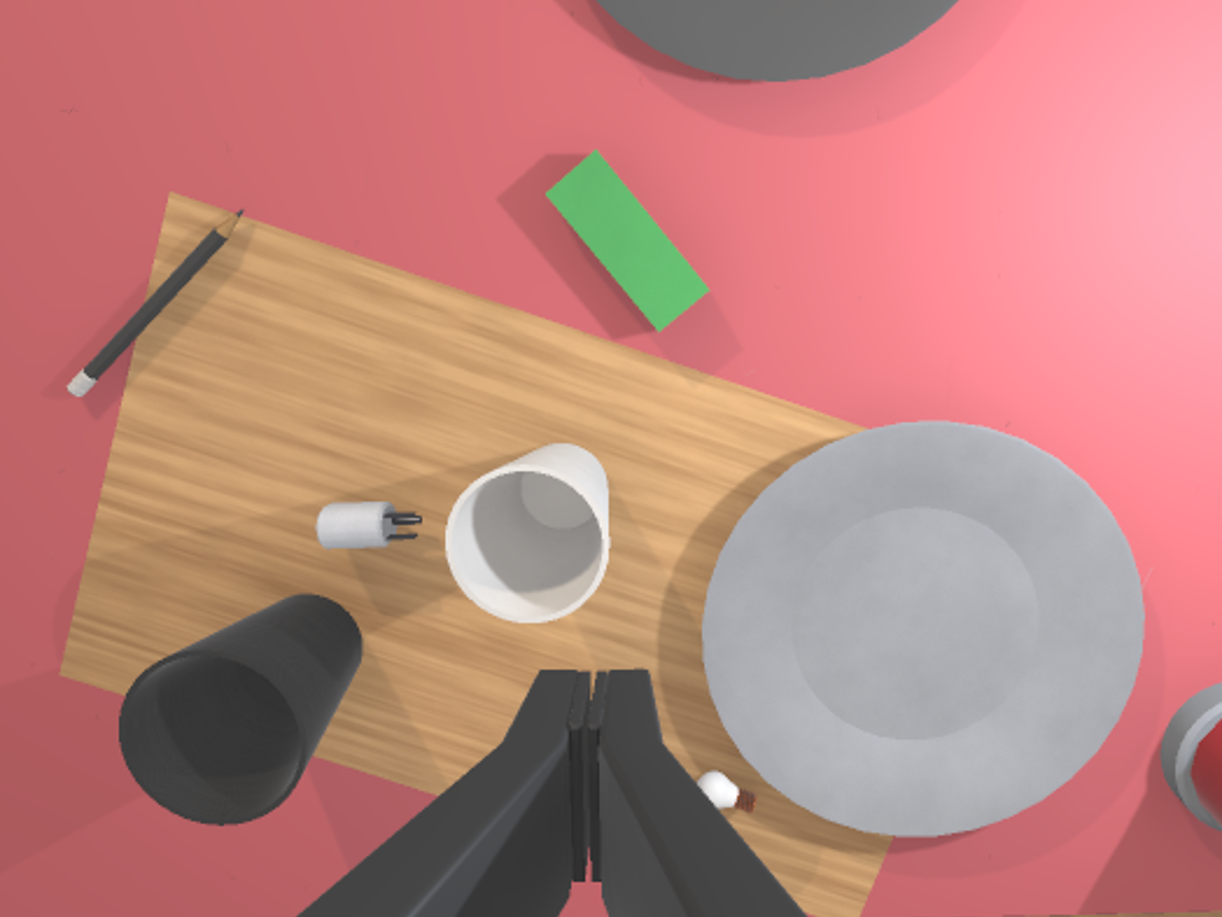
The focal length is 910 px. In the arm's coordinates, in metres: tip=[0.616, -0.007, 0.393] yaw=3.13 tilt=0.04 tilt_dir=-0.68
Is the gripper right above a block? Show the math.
Block: at (628, 241)
Where the gripper would land: (671, 386)
Gap right in the image: about -0.022 m
Gap up in the image: about 0.080 m
Image right, in the arm's axes = (cos(yaw), sin(yaw)) = (cos(3.13), sin(3.13)) = (-1.000, 0.012)
Image up, in the arm's axes = (-sin(yaw), cos(yaw)) = (-0.012, -1.000)
Move = gap right * image right + gap up * image up = -0.022 * (-1.000, 0.012) + 0.080 * (-0.012, -1.000) = (0.021, -0.080) m
Goal = tip + move = (0.616, -0.007) + (0.021, -0.080) = (0.637, -0.087) m
Distance to move = sqrt(0.021^2 + (-0.080)^2) = 0.083 m
Lined up (within 0.02 m)? 0.083 >= 0.02, so no
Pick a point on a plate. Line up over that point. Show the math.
Plate: at (922, 628)
Where the gripper would land: (671, 386)
Gap right in the image: about 0.146 m
Gap up in the image: about -0.142 m
Image right, in the arm's axes = (cos(yaw), sin(yaw)) = (cos(3.13), sin(3.13)) = (-1.000, 0.012)
Image up, in the arm's axes = (-sin(yaw), cos(yaw)) = (-0.012, -1.000)
Move = gap right * image right + gap up * image up = 0.146 * (-1.000, 0.012) + (-0.142) * (-0.012, -1.000) = (-0.144, 0.144) m
Goal = tip + move = (0.616, -0.007) + (-0.144, 0.144) = (0.472, 0.137) m
Distance to move = sqrt((-0.144)^2 + 0.144^2) = 0.204 m
Lined up to begin with (within 0.02 m)? 0.204 >= 0.02, so no
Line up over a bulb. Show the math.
Bulb: at (726, 792)
Where the gripper would land: (671, 386)
Gap right in the image: about 0.032 m
Gap up in the image: about -0.239 m
Image right, in the arm's axes = (cos(yaw), sin(yaw)) = (cos(3.13), sin(3.13)) = (-1.000, 0.012)
Image up, in the arm's axes = (-sin(yaw), cos(yaw)) = (-0.012, -1.000)
Move = gap right * image right + gap up * image up = 0.032 * (-1.000, 0.012) + (-0.239) * (-0.012, -1.000) = (-0.029, 0.239) m
Goal = tip + move = (0.616, -0.007) + (-0.029, 0.239) = (0.587, 0.232) m
Distance to move = sqrt((-0.029)^2 + 0.239^2) = 0.241 m
Lined up to begin with (within 0.02 m)? 0.241 >= 0.02, so no
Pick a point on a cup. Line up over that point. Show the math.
Cup: at (532, 535)
Where the gripper would land: (671, 386)
Gap right in the image: about -0.077 m
Gap up in the image: about -0.080 m
Image right, in the arm's axes = (cos(yaw), sin(yaw)) = (cos(3.13), sin(3.13)) = (-1.000, 0.012)
Image up, in the arm's axes = (-sin(yaw), cos(yaw)) = (-0.012, -1.000)
Move = gap right * image right + gap up * image up = -0.077 * (-1.000, 0.012) + (-0.080) * (-0.012, -1.000) = (0.078, 0.079) m
Goal = tip + move = (0.616, -0.007) + (0.078, 0.079) = (0.694, 0.072) m
Distance to move = sqrt(0.078^2 + 0.079^2) = 0.111 m
Lined up to begin with (within 0.02 m)? 0.111 >= 0.02, so no
